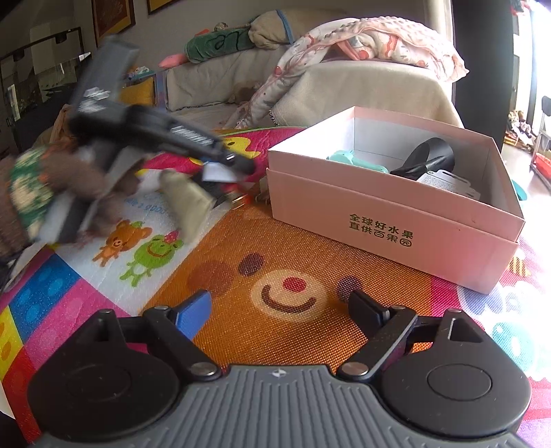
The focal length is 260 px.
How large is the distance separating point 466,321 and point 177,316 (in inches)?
4.49

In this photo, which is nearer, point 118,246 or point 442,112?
point 118,246

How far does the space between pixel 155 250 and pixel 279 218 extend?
0.384 ft

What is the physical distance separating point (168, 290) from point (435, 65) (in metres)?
0.585

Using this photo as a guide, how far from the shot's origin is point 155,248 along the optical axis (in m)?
0.218

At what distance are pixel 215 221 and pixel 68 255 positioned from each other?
0.184m

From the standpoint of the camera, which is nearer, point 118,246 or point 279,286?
point 279,286

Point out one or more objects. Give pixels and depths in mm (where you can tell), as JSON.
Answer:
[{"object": "cream tube", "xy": [187, 202]}, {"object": "mat", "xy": [289, 292], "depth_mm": 169}]

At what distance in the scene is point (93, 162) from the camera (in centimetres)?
15.3

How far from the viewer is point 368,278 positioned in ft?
0.555

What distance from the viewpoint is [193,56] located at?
3.292ft

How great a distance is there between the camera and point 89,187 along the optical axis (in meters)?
0.147

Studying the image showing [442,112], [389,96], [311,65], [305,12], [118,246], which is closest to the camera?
[118,246]

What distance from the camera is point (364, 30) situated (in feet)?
1.108

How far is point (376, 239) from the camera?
175 mm

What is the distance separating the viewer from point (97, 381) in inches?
1.61

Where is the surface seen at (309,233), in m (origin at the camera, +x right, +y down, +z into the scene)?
(0.025, 0.000, 0.214)

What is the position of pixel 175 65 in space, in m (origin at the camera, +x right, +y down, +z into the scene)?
(-0.586, -0.950, 1.146)
